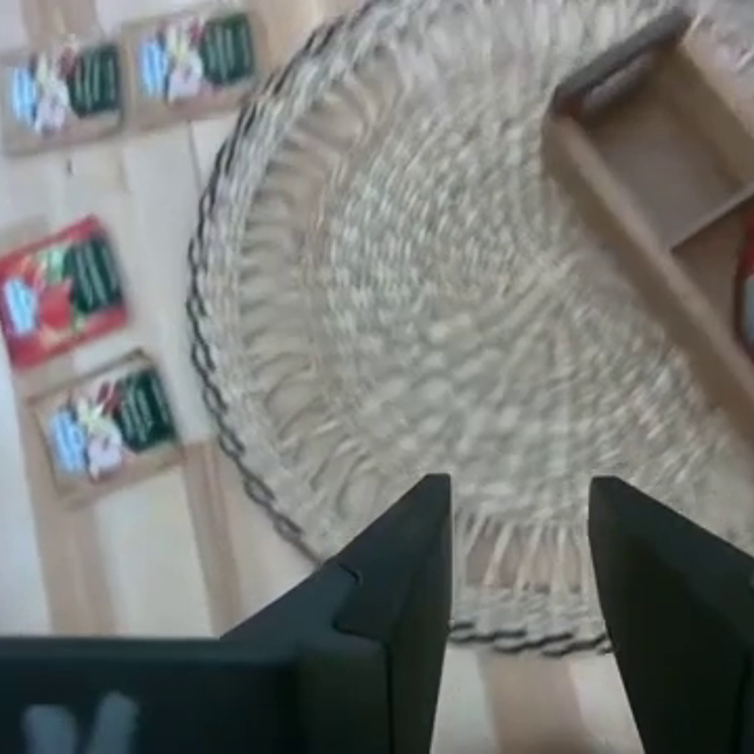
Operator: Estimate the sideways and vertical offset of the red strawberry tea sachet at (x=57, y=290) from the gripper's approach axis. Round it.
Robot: Move 24 centimetres left and 3 centimetres down.
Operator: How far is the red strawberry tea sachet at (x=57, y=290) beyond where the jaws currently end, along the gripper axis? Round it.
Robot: That'd be 28 centimetres.
